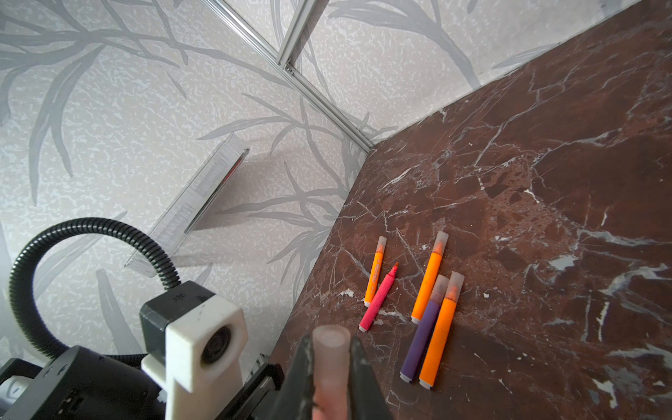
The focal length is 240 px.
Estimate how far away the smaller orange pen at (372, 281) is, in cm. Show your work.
Actual span: about 13.5 cm
Edge pixels: (367, 307), (384, 236)
Apparent span = sqrt((384 - 367)^2 + (307 - 236)^2) = 73 px
Depth = focal length * actual span / apparent span = 240 * 13.5 / 73 = 44.4 cm
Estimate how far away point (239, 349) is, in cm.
13.3
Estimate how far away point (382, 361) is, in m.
0.342
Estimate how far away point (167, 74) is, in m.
0.627
